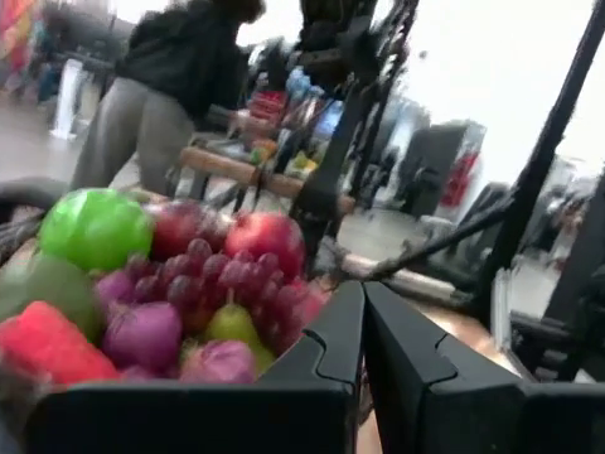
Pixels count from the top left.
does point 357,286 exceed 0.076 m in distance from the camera yes
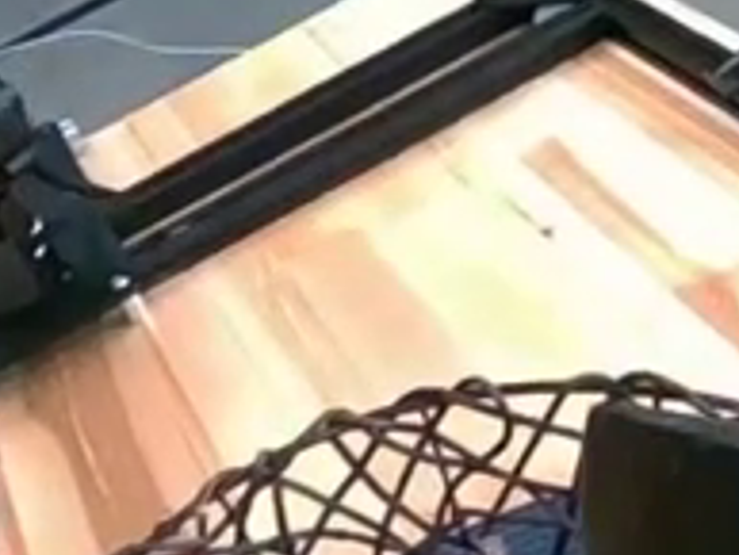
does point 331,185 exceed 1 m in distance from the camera no
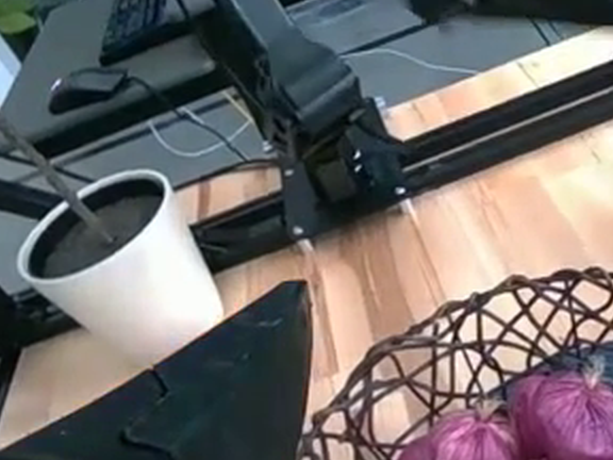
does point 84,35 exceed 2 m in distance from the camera no
